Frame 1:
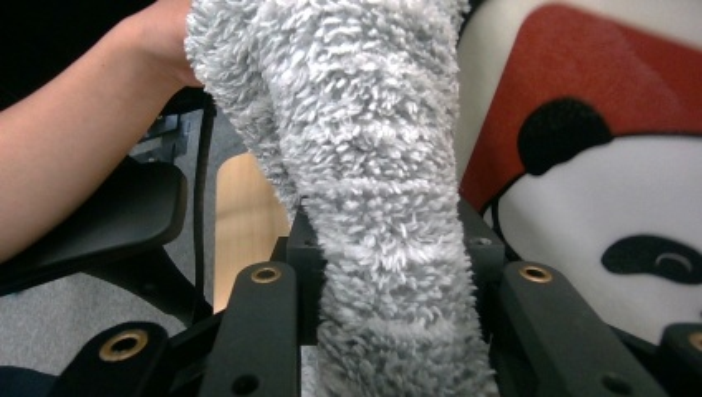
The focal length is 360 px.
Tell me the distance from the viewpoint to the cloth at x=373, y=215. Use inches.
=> Close to 2.9 inches.
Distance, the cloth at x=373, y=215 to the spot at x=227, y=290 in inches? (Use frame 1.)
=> 13.2 inches or so.
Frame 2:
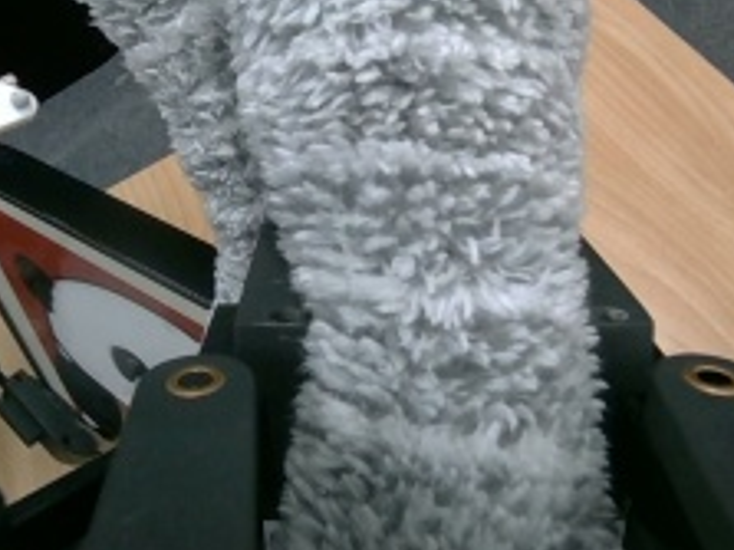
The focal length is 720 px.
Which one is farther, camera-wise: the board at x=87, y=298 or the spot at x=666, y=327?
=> The spot at x=666, y=327 is further.
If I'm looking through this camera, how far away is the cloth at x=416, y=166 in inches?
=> Approximately 2.8 inches.
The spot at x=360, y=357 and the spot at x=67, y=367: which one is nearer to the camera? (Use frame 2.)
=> The spot at x=360, y=357, I think.
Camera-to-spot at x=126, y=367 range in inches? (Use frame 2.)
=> Approximately 7.1 inches.
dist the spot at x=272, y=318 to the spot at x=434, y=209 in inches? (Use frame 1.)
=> Close to 1.5 inches.
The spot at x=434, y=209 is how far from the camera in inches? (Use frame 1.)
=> Approximately 2.9 inches.
